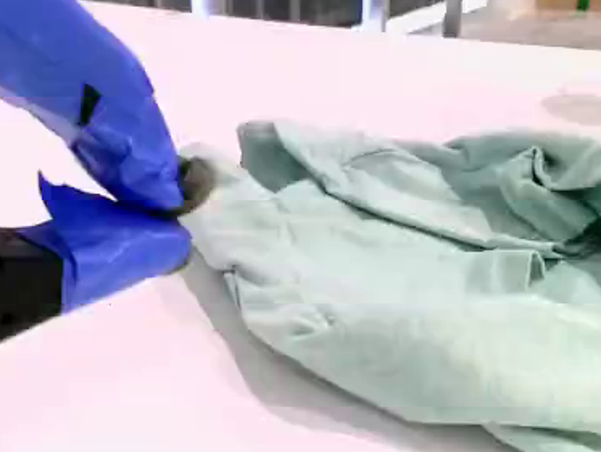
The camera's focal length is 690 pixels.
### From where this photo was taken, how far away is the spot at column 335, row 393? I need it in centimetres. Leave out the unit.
18.8

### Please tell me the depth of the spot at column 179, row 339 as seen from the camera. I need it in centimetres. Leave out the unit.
21.1

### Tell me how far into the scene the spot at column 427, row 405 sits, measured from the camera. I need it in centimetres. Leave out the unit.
17.2

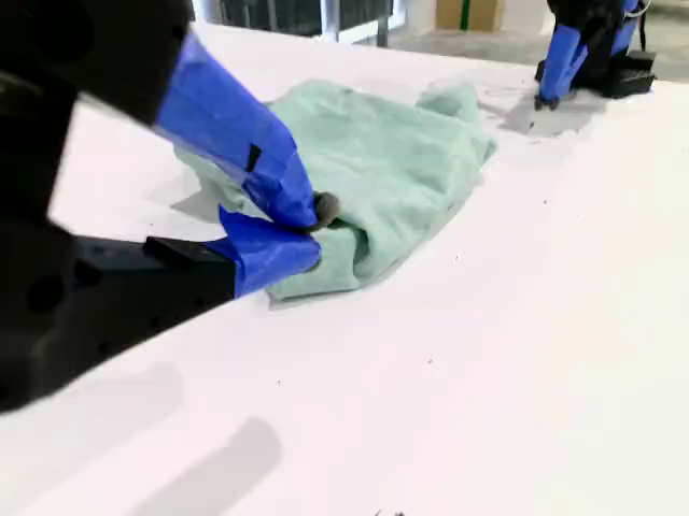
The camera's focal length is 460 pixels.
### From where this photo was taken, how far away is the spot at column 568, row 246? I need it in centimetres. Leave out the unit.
24.1

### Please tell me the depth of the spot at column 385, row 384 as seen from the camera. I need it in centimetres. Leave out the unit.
15.9

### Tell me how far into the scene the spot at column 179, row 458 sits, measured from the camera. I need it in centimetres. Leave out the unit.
13.4

